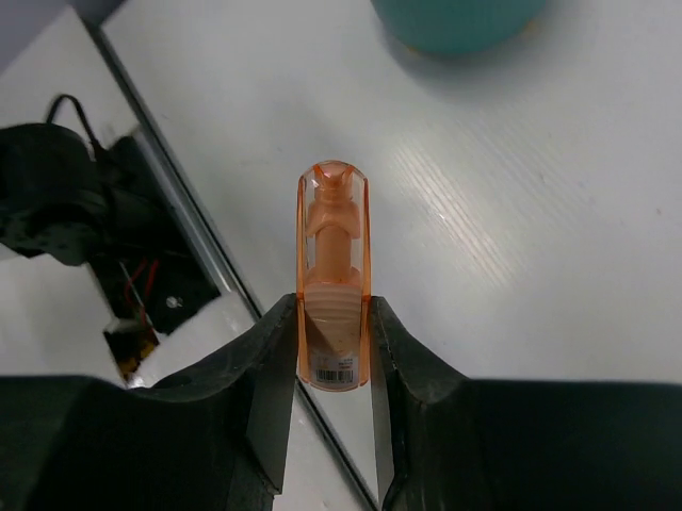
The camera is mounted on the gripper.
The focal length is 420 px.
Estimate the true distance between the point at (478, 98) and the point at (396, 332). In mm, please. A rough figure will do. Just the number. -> 277
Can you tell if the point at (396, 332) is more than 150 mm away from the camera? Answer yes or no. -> no
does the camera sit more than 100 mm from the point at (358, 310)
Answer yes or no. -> yes
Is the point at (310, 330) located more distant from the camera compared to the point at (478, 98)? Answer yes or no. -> no
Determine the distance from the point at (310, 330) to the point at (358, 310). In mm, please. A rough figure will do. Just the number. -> 17
